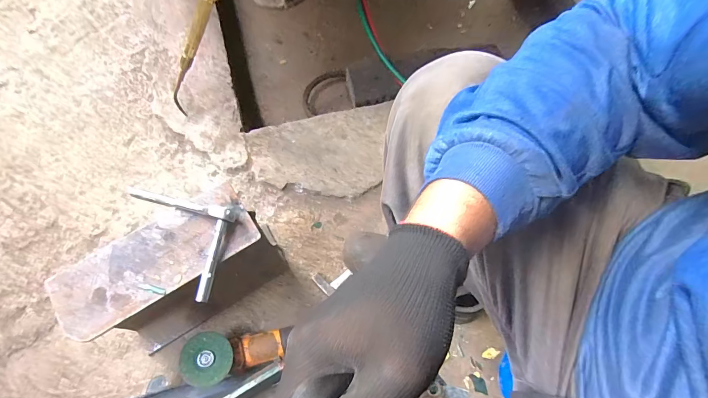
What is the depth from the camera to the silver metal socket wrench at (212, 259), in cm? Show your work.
Edges: (196, 203), (197, 303)
Real size across the line of sight ≈ 15.6 cm
Size in the image = √((197 − 196)² + (303 − 203)²) = 100 px
Focal length ≈ 350 px
Distance = focal length × real size / size in the image = 350 × 15.6 / 100 = 54.6 cm
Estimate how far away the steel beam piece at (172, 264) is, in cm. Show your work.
Edges: (65, 336), (257, 222)
Real size across the line of sight ≈ 42.4 cm
Size in the image = √((257 − 65)² + (336 − 222)²) = 223 px
Distance = focal length × real size / size in the image = 350 × 42.4 / 223 = 66.5 cm
